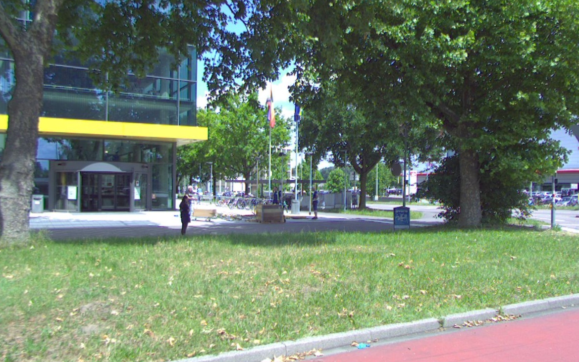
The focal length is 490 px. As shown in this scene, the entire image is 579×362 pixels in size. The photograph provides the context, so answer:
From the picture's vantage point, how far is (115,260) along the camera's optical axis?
821 cm

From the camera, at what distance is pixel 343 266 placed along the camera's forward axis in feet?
25.9

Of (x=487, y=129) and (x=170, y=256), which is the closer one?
(x=170, y=256)

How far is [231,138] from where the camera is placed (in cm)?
5856

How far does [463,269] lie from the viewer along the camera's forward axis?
316 inches

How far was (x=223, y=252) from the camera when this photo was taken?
370 inches

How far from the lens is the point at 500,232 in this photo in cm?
1430

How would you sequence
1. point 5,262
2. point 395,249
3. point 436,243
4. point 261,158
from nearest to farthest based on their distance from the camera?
1. point 5,262
2. point 395,249
3. point 436,243
4. point 261,158

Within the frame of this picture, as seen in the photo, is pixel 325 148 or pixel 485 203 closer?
pixel 485 203

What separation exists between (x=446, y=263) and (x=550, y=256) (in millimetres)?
2913

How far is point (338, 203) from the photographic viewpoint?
44563mm

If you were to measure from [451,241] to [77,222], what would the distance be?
56.7 ft

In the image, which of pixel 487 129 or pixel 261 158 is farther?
pixel 261 158

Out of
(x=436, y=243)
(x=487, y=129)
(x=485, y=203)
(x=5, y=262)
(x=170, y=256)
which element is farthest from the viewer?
(x=485, y=203)

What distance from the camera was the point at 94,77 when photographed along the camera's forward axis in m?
16.8

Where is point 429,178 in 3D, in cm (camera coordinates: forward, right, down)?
(1962, 552, -9)

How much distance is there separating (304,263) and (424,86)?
10265mm

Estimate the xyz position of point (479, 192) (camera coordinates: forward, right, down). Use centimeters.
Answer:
(1777, 678, 42)

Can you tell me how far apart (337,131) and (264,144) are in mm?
23024

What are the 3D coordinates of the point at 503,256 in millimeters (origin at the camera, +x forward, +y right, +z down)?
(9552, 4125, 1400)

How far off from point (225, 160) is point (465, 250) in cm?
5214

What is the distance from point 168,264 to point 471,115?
12.3 m

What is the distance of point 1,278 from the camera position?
689cm
